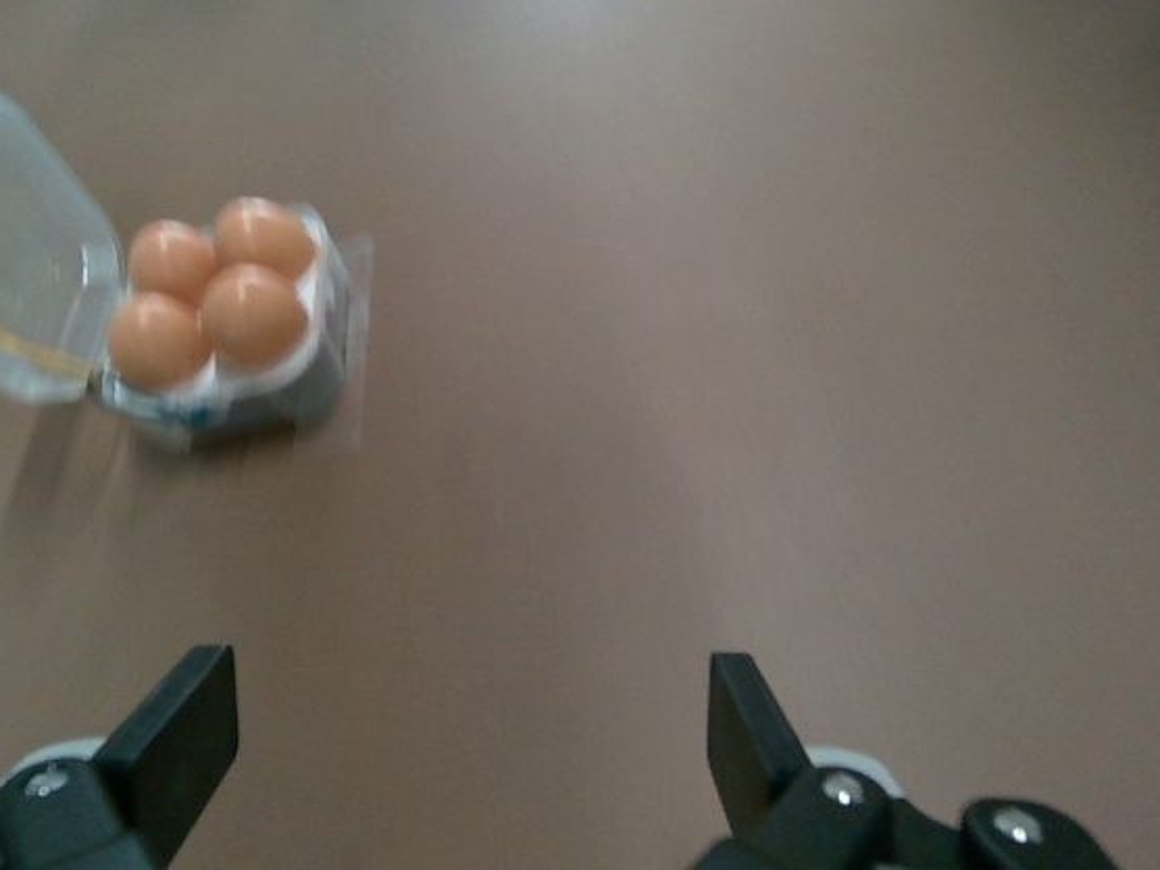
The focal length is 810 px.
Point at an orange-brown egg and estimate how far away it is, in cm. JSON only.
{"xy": [159, 344], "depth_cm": 32.2}
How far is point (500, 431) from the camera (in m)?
0.32
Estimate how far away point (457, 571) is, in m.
0.29
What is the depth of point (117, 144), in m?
0.53
